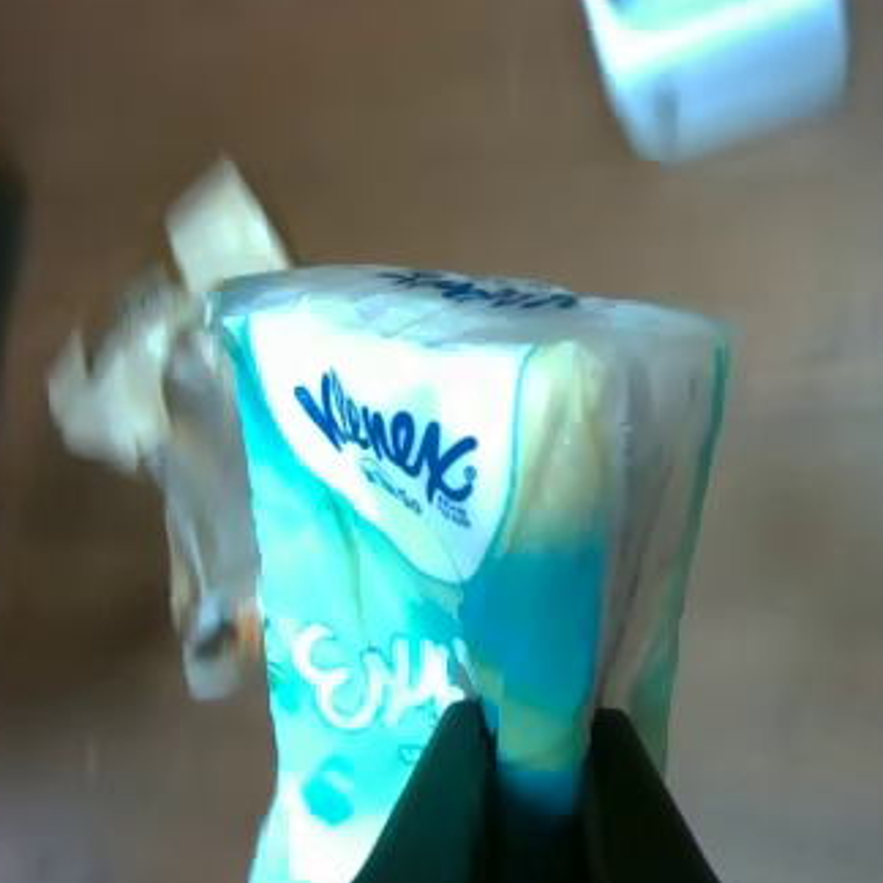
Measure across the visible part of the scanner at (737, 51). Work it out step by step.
Physical span ≈ 9.5 cm
Opposite edges: (595, 51), (848, 51)
Apparent span = 848 - 595 = 253 px
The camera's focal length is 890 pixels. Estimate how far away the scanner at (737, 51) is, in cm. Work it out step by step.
Distance = focal length * physical span / apparent span = 890 * 9.5 / 253 = 33.4 cm
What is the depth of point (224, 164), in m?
0.456
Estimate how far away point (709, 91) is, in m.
0.340
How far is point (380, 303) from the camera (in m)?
0.080
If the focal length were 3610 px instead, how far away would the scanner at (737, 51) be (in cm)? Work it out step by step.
Distance = focal length * physical span / apparent span = 3610 * 9.5 / 253 = 135.6 cm
